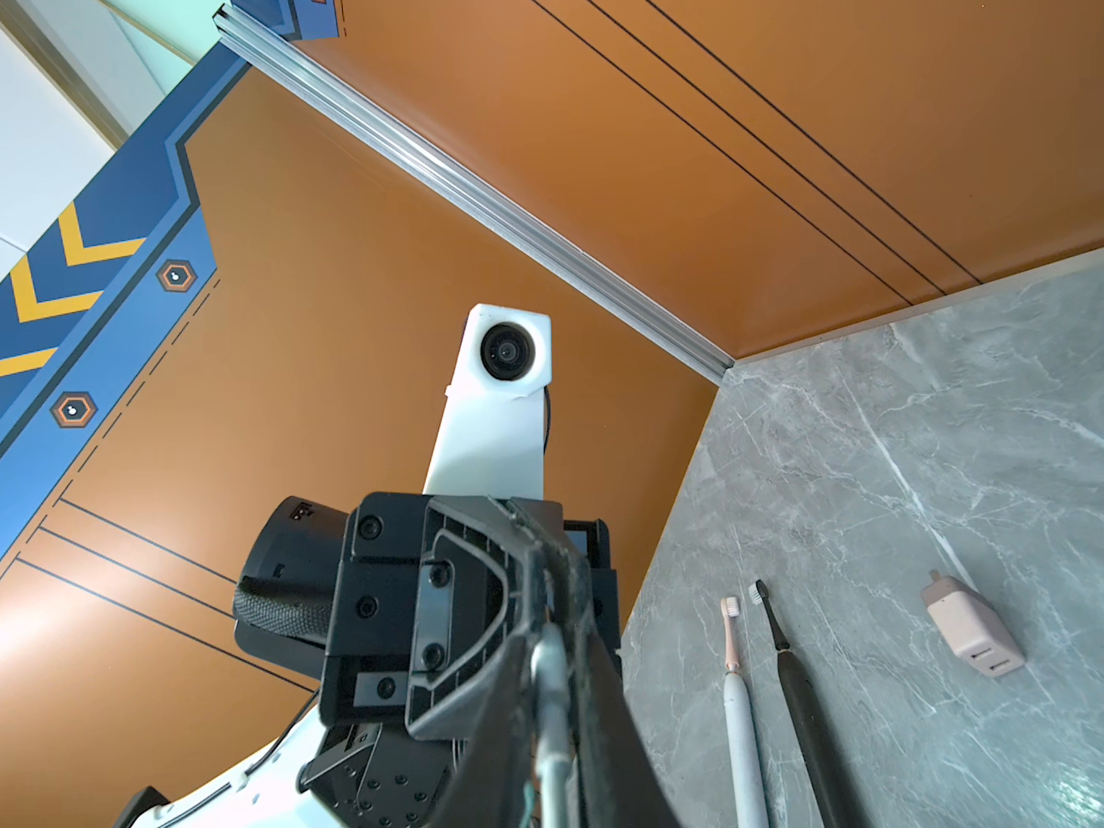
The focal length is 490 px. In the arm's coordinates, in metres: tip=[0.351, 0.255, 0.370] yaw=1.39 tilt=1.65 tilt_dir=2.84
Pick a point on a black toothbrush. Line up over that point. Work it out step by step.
Black toothbrush: pixel (836, 802)
Spot straight below the gripper: (558, 661)
Offset right in the image ≈ -0.140 m (measured in the arm's xy plane; from this camera angle, the point appears right of the landing spot)
Offset up in the image ≈ 0.175 m (measured in the arm's xy plane; from this camera angle, the point appears below the landing spot)
Image right, in the arm's axes = (cos(yaw), sin(yaw)) = (cos(1.39), sin(1.39)) = (0.180, 0.984)
Image up, in the arm's axes = (-sin(yaw), cos(yaw)) = (-0.984, 0.180)
Move = offset right * image right + offset up * image up = -0.140 * (0.180, 0.984) + 0.175 * (-0.984, 0.180) = (-0.197, -0.106) m
Target = tip + move = (0.351, 0.255) + (-0.197, -0.106) = (0.154, 0.149) m
Distance to move = sqrt((-0.197)^2 + (-0.106)^2) = 0.224 m
Lined up before the move (within 0.02 m)? 0.224 >= 0.02, so no
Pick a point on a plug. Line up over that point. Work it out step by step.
Plug: pixel (975, 634)
Spot straight below the gripper: (558, 661)
Offset right in the image ≈ 0.013 m
Offset up in the image ≈ 0.177 m
Image right, in the arm's axes = (cos(yaw), sin(yaw)) = (cos(1.39), sin(1.39)) = (0.180, 0.984)
Image up, in the arm's axes = (-sin(yaw), cos(yaw)) = (-0.984, 0.180)
Move = offset right * image right + offset up * image up = 0.013 * (0.180, 0.984) + 0.177 * (-0.984, 0.180) = (-0.172, 0.045) m
Target = tip + move = (0.351, 0.255) + (-0.172, 0.045) = (0.179, 0.300) m
Distance to move = sqrt((-0.172)^2 + 0.045^2) = 0.178 m
Lined up before the move (within 0.02 m)? 0.178 >= 0.02, so no
